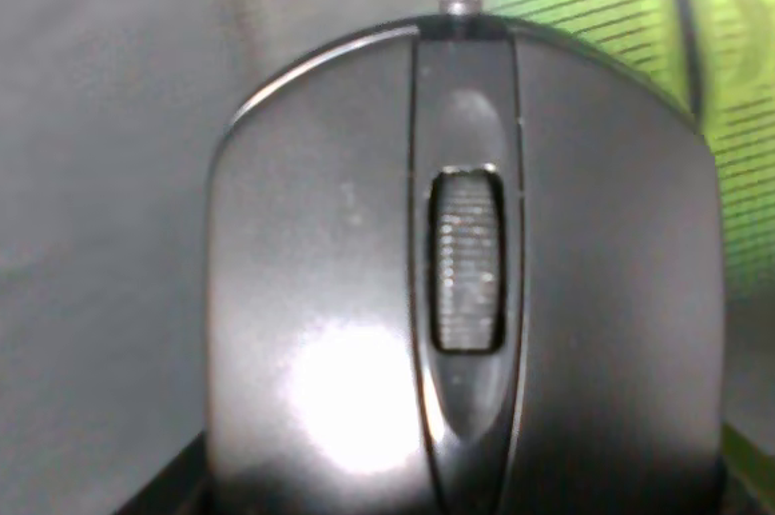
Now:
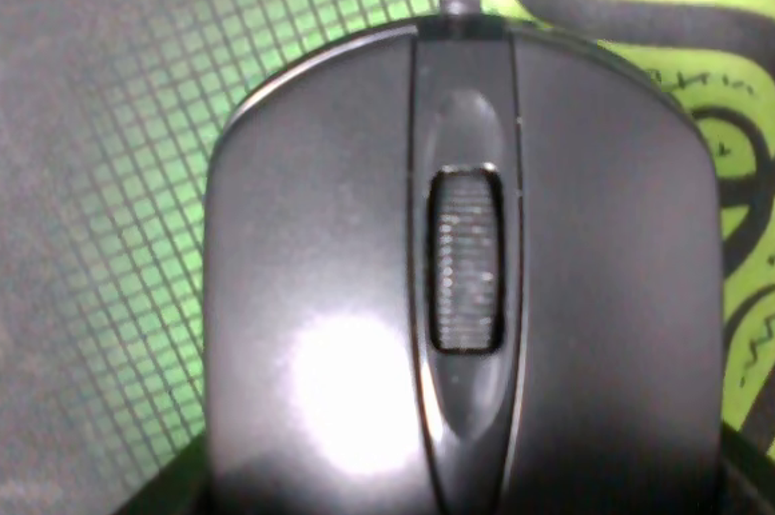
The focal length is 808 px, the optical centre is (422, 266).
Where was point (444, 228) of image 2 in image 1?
moved
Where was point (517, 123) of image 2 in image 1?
moved
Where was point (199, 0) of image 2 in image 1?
out of view
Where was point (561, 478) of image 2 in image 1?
moved
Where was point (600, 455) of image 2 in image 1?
moved
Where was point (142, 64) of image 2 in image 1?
out of view
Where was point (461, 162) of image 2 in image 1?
moved
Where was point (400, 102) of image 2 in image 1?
moved
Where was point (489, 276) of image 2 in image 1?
moved
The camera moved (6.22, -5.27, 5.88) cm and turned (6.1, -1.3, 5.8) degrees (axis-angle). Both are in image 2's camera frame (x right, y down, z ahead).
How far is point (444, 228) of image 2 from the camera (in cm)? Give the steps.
Same point in image 1: it moved, so can't triangulate
Estimated depth: about 9.0 cm
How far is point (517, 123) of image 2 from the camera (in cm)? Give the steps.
Same point in image 1: it moved, so can't triangulate
Estimated depth: about 9.0 cm
